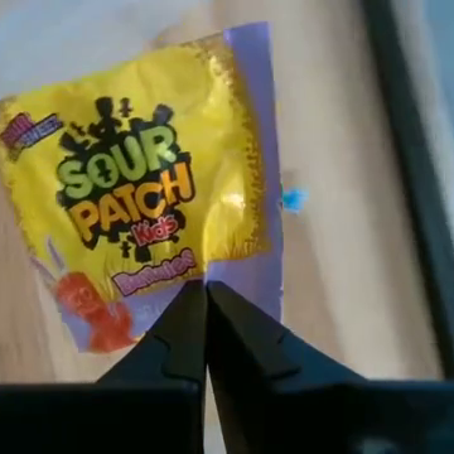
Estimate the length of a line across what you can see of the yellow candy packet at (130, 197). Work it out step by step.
True size ≈ 7.4 cm
Edge pixels: (20, 219), (277, 168)
Apparent size = √((277 − 20)² + (219 − 168)²) = 262 px
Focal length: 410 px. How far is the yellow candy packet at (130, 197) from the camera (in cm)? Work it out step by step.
Depth = focal length × true size / apparent size = 410 × 7.4 / 262 = 11.6 cm
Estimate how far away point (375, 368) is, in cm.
26.7
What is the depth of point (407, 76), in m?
0.27
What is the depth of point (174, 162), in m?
0.11
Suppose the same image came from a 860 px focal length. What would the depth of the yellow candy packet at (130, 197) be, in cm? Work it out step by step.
Depth = focal length × true size / apparent size = 860 × 7.4 / 262 = 24.3 cm
